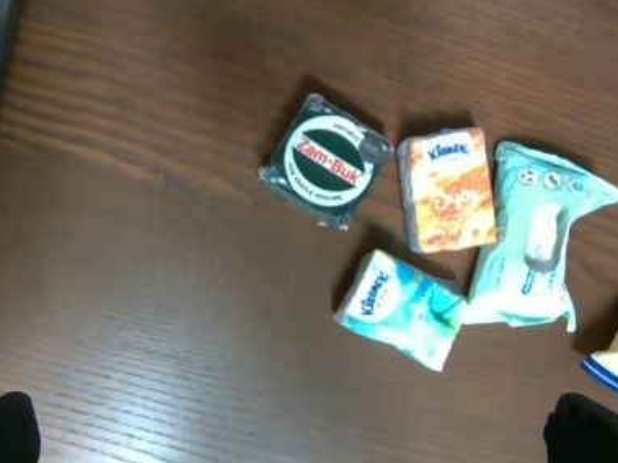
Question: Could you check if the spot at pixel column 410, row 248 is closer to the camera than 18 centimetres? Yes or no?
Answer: no

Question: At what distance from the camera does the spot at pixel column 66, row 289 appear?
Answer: 32.4 centimetres or so.

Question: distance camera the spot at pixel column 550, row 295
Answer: Its depth is about 33.6 centimetres.

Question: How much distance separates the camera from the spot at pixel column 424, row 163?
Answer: I'd estimate 33.7 centimetres.

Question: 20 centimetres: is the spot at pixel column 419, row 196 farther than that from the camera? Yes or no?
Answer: yes

